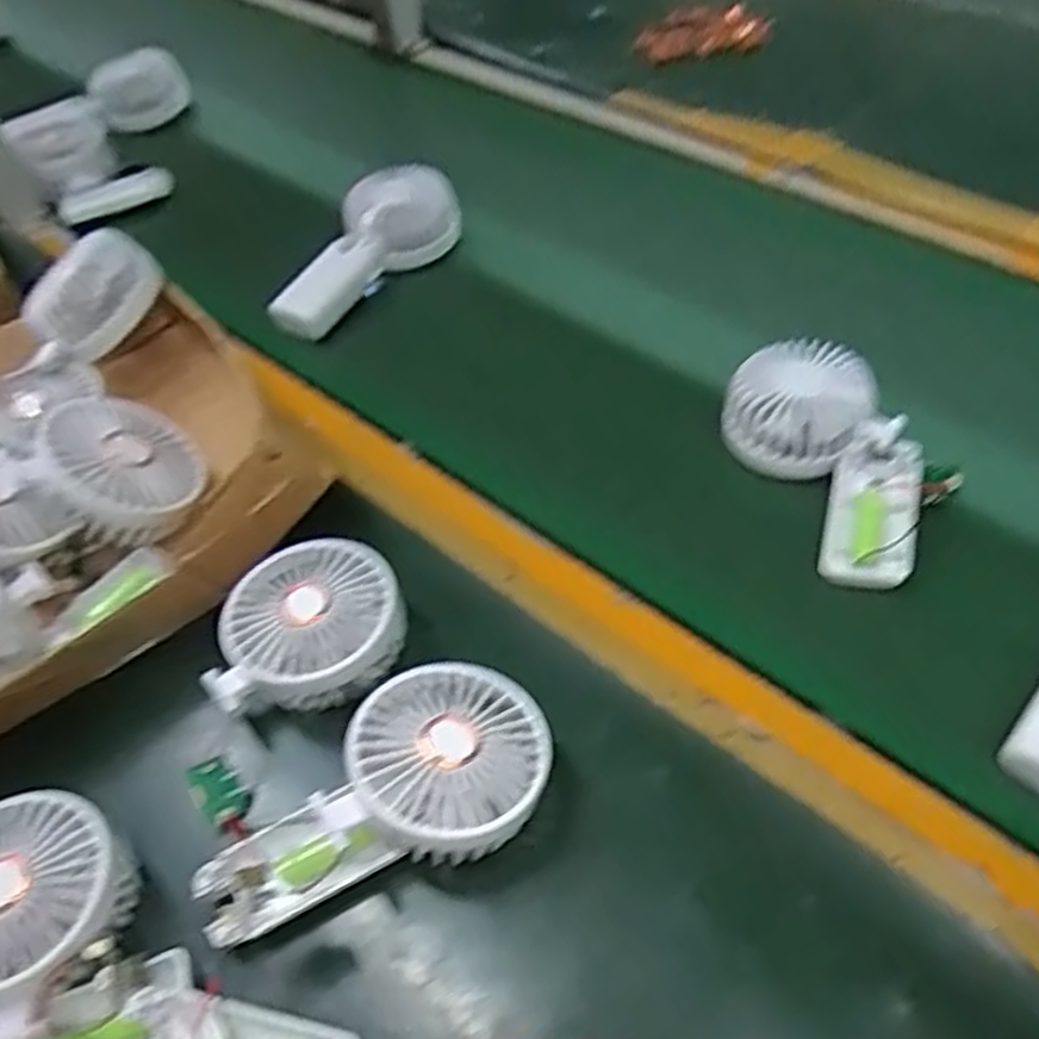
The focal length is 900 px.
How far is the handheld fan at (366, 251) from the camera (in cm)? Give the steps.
Edge pixels: (267, 310), (452, 184)
Physical size ~ 16.9 cm
Apparent size = sqrt((452 - 267)**2 + (310 - 184)**2) = 224 px
Depth = focal length * physical size / apparent size = 900 * 16.9 / 224 = 67.9 cm
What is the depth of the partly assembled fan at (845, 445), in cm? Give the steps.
Edge pixels: (740, 364), (912, 572)
Physical size ~ 15.6 cm
Apparent size = sqrt((912 - 740)**2 + (572 - 364)**2) = 270 px
Depth = focal length * physical size / apparent size = 900 * 15.6 / 270 = 52.0 cm
